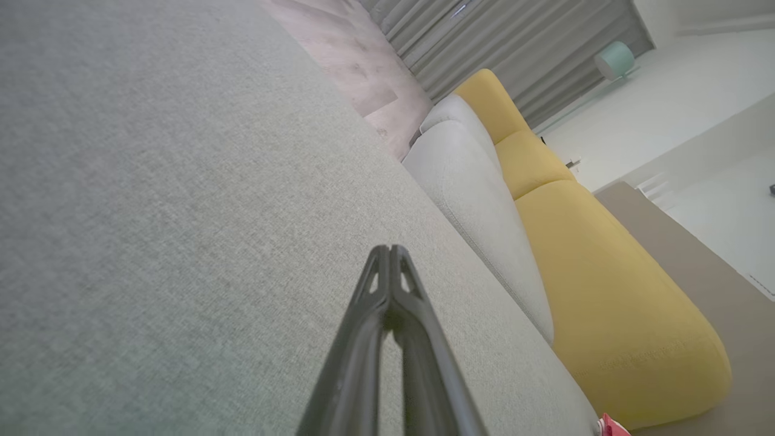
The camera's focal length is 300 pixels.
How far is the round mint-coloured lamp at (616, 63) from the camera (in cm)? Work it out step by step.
Actual size ~ 30.6 cm
Edge pixels: (604, 48), (626, 75)
Size in the image = sqrt((626 - 604)**2 + (75 - 48)**2) = 35 px
Depth = focal length * actual size / size in the image = 300 * 30.6 / 35 = 262.3 cm
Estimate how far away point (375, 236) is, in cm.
25.1
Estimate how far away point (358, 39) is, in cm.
222.0
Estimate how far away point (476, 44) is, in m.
3.086
